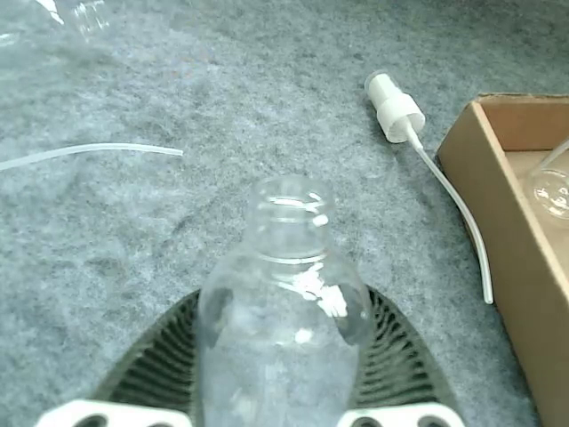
Give me the range from the camera to the surface at column 214, row 136.
A. 4 in
B. 8 in
C. 2 in
B
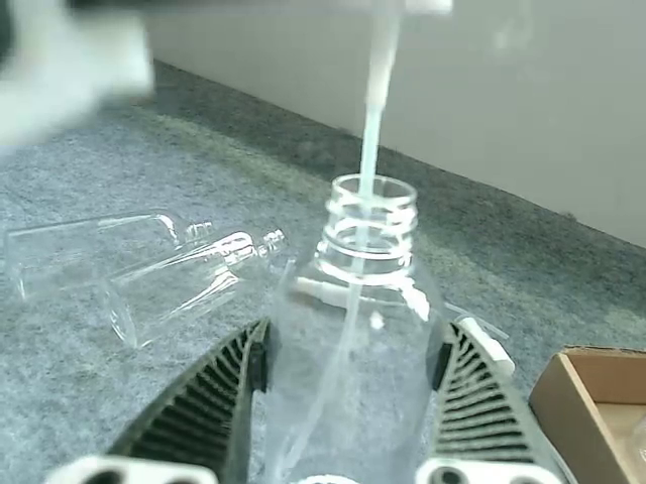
Give me the range from the camera to the surface at column 150, row 428.
A. 3 in
B. 6 in
A
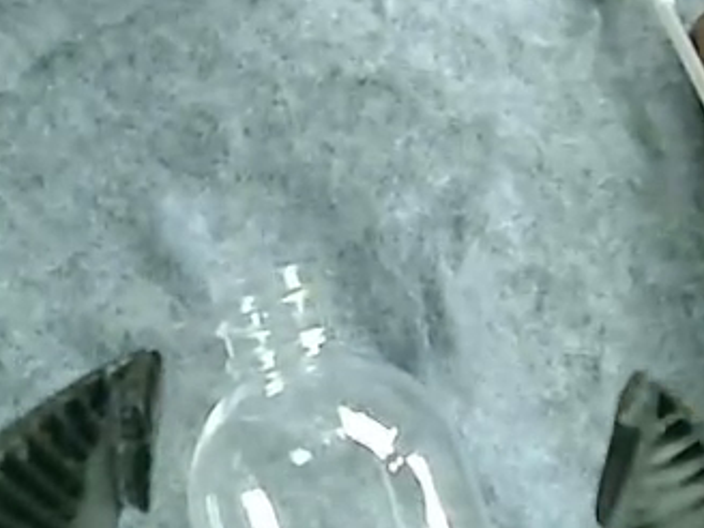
Give me the range from the camera to the surface at column 408, row 449.
A. 3 in
B. 10 in
C. 5 in
D. 7 in
D
